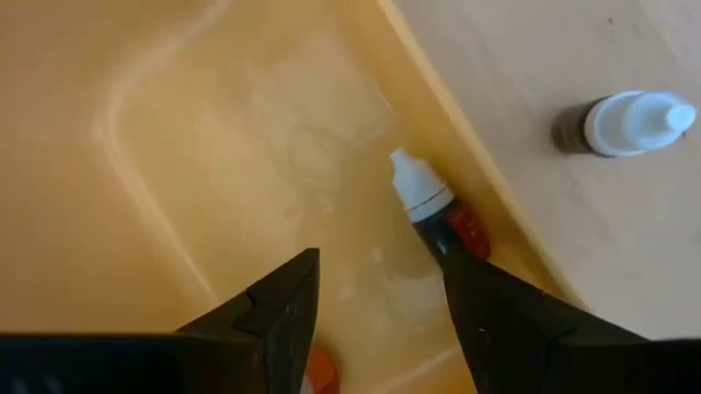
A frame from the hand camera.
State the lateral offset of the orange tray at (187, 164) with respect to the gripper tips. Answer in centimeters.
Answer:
From here, 8.0 cm to the left.
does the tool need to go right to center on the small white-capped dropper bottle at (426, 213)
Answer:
yes
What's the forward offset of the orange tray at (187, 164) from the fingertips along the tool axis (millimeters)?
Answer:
Approximately 47 mm.
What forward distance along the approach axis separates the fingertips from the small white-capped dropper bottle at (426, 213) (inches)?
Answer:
0.6 in.
